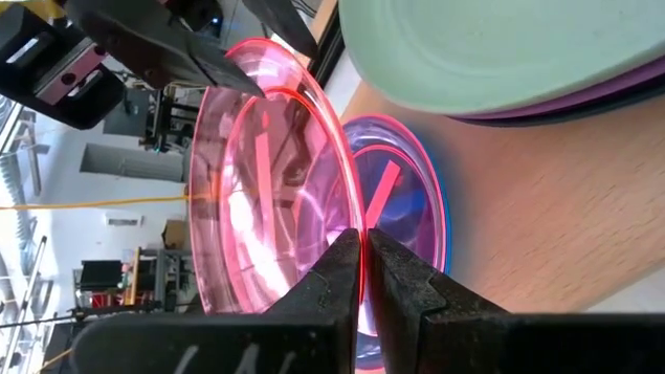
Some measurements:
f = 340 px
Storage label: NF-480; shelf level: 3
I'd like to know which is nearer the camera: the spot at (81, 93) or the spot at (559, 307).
The spot at (559, 307) is closer.
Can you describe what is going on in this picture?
A black gripper is holding a see-through dish by its rim above a wooden surface, with more see-through dishes behind it. A stack of opaque plates sits nearby, and another robotic gripper reaches in from the upper left. The background looks like a workshop or lab with equipment and a pale wall.
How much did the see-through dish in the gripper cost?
The photo doesn't show its price.
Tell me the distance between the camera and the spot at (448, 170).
Roughly 7.1 in from the viewpoint.
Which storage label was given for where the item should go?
NF-480
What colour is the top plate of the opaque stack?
Pale green.
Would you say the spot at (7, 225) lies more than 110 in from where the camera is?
yes
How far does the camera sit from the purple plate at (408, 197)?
That's 7.8 in.
